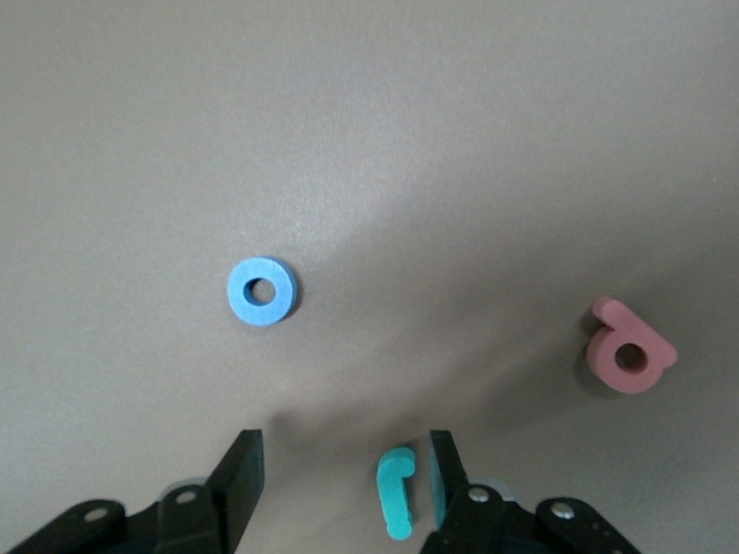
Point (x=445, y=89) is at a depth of 6 in.
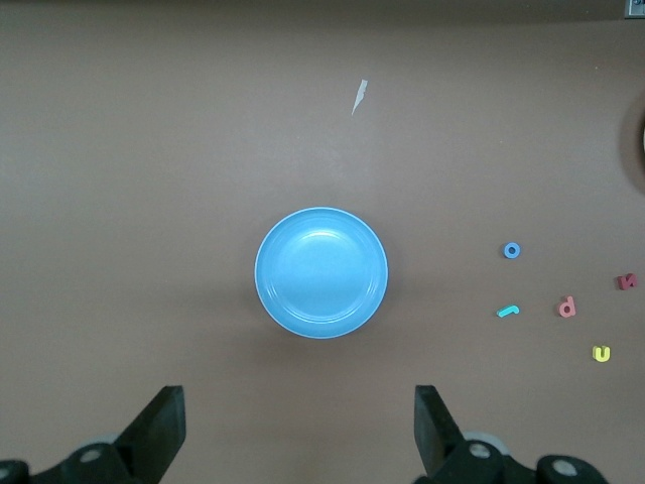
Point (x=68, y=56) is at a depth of 22 in.
